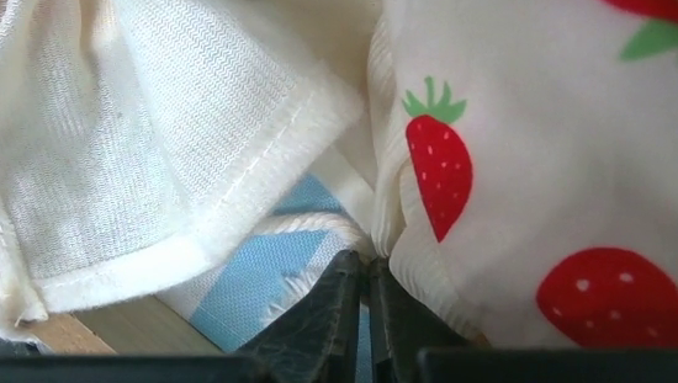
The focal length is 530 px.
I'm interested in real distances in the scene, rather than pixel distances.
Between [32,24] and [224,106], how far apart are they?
49mm

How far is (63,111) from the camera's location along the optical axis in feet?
0.388

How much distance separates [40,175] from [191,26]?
59 millimetres

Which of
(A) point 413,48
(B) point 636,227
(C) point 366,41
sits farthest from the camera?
(C) point 366,41

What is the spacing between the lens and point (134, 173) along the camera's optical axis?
0.404ft

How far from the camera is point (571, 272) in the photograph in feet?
0.210

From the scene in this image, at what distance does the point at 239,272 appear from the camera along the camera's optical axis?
0.149 meters

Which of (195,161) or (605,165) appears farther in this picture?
(195,161)

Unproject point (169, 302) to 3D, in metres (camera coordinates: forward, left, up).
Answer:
(0.156, 0.048, -0.032)

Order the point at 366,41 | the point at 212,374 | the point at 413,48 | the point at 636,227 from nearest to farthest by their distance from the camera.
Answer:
the point at 212,374 → the point at 636,227 → the point at 413,48 → the point at 366,41

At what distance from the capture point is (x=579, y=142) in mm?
59

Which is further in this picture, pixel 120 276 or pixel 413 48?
pixel 120 276

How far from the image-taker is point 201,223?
101 millimetres

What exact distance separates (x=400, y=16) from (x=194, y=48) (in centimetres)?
3.4

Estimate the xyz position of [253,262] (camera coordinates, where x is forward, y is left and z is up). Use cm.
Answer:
(14.7, 2.3, -2.0)

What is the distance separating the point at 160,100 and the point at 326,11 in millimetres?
38

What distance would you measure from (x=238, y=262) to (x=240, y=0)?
7.8 cm

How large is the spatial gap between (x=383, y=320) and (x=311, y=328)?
13 millimetres

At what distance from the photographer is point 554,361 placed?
0.110ft

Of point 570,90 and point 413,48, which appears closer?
point 570,90

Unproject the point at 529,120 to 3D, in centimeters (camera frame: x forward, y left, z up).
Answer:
(6.5, -2.4, 0.9)

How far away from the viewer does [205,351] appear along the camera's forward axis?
0.154 meters

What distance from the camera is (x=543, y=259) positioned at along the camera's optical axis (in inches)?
2.62
